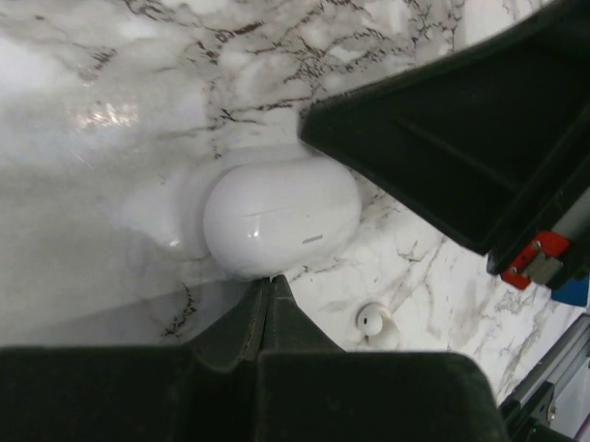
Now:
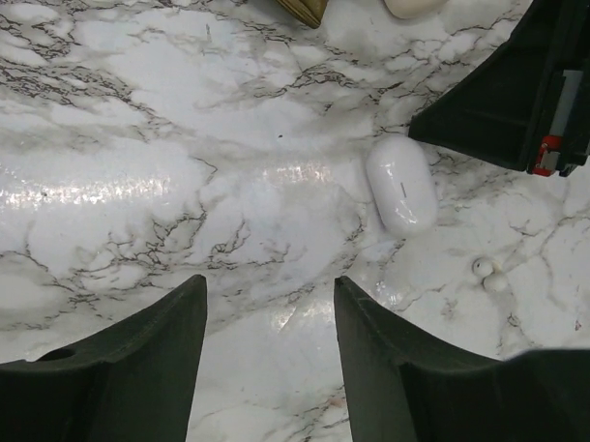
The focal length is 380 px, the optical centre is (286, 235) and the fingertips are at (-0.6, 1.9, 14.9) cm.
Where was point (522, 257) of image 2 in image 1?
[408, 291]
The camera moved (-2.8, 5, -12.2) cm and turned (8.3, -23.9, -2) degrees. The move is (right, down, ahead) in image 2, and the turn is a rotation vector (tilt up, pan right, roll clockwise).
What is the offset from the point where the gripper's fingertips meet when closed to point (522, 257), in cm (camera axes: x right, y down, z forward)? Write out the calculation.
In image 1: (408, 291)
Lens distortion: small
With the camera's turn undone = (408, 291) rotated by (-8.3, 23.9, 2) degrees = (631, 383)
Shift in y = 383 − 257 = 126 px
Pixels from centre = 383 − 235 = 148 px
Depth = (focal length × move down − pixels from centre × move ahead) / shift = (380 × 5 − 148 × (-12.2)) / 126 = (1900 − (-1805.6)) / 126 = 3705.6 / 126 = 29.4 cm
Right of the camera ≈ 18.5 cm
Down from the camera ≈ 1.7 cm
From the fingertips = (right, down, depth) − fingertips = (18.5, 1.7, 29.4) − (-0.6, 1.9, 14.9) = (19.1, -0.2, 14.5) cm
Would the fingertips close on that exact spot? no
